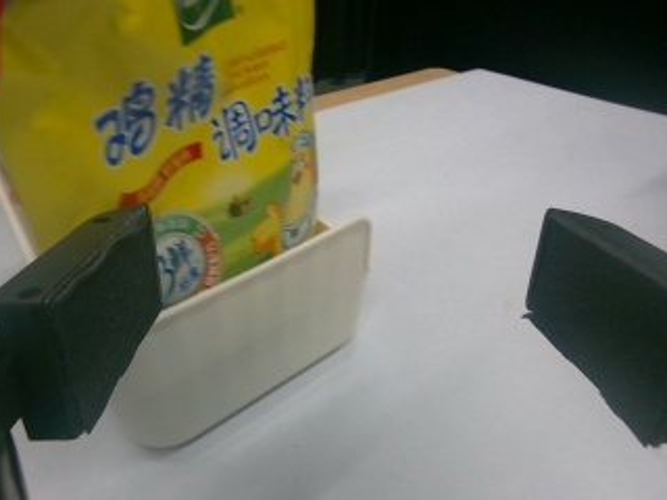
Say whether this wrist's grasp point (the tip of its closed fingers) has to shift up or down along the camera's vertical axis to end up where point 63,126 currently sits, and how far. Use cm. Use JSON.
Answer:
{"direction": "up", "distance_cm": 3.2}

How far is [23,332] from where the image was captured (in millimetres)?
62

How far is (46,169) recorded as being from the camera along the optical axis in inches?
5.16

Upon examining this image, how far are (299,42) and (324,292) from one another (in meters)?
0.107

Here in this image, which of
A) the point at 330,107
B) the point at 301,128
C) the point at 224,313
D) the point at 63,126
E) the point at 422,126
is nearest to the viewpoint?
the point at 63,126

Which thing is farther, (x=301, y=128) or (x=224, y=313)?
(x=301, y=128)

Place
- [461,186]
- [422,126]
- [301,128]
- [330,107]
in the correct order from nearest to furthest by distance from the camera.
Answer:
1. [301,128]
2. [461,186]
3. [422,126]
4. [330,107]

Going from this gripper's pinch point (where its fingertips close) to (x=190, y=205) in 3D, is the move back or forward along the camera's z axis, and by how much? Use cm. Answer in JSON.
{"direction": "forward", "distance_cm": 5.7}

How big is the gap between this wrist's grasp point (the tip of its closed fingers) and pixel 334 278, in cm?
9.8

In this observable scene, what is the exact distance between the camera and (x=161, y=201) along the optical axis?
156mm

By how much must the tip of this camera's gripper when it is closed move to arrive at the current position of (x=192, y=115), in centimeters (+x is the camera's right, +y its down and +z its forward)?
(-5.0, -4.3, 4.8)

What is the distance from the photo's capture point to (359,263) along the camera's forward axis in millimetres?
212

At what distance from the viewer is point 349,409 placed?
22.0 cm

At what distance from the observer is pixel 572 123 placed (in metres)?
0.529

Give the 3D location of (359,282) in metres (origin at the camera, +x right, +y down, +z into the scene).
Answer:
(0.012, 0.016, 0.222)

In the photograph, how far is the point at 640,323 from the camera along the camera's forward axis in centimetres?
7.4

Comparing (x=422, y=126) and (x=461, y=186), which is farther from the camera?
(x=422, y=126)

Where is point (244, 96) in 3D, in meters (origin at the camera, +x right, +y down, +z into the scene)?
(-0.034, -0.058, 0.170)

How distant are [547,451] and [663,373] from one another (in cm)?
16.0

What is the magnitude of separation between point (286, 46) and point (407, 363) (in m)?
0.166

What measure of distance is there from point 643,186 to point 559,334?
0.396m

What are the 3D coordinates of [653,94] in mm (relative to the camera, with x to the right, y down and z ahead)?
(493, -240, 714)

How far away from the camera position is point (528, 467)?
19.9cm

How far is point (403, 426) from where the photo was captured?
0.213 m

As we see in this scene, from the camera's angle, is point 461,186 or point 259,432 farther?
point 461,186

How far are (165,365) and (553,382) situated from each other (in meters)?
0.191
